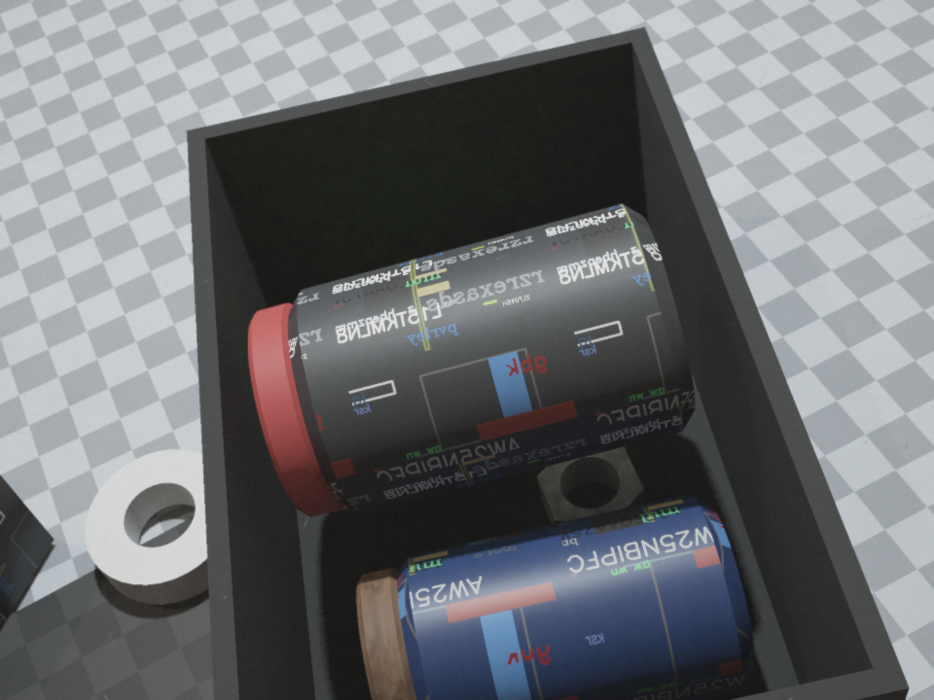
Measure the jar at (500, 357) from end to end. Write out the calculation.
Actual size ≈ 14.6 cm
Edges: (261, 422), (676, 311)
Apparent size = √((676 - 261)² + (422 - 311)²) = 430 px
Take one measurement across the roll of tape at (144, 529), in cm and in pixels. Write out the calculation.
Actual size ≈ 6.6 cm
Edges: (141, 457), (148, 603)
Apparent size = √((148 - 141)² + (603 - 457)²) = 146 px
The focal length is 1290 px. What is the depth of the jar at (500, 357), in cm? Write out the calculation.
Depth = focal length × actual size / apparent size = 1290 × 14.6 / 430 = 43.8 cm
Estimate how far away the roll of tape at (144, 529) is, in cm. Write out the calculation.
Depth = focal length × actual size / apparent size = 1290 × 6.6 / 146 = 58.3 cm
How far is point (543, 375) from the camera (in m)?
0.432
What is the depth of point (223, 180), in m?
0.565
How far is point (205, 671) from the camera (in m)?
0.530
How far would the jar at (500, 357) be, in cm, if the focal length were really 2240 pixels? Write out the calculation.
Depth = focal length × actual size / apparent size = 2240 × 14.6 / 430 = 76.1 cm
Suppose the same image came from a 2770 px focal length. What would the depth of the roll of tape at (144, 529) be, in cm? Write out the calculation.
Depth = focal length × actual size / apparent size = 2770 × 6.6 / 146 = 125.2 cm
